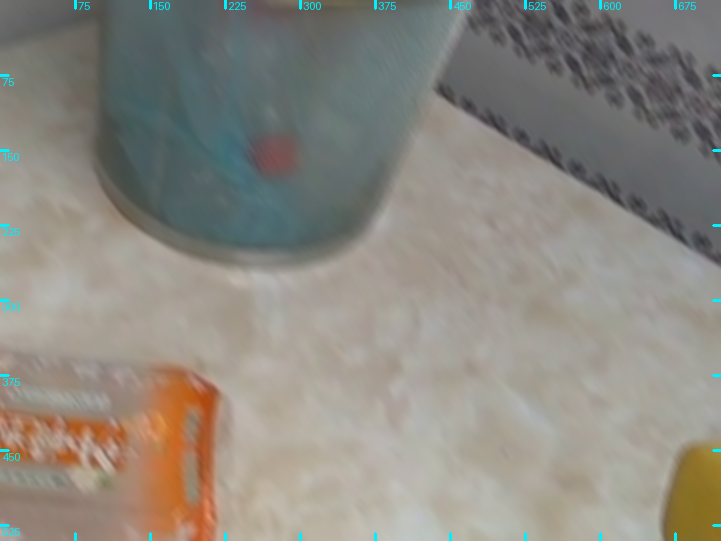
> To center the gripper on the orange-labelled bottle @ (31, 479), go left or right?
left
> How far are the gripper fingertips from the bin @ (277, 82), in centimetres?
roughly 37.1 centimeters
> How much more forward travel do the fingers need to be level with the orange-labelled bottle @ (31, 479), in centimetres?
roughly 17.1 centimeters
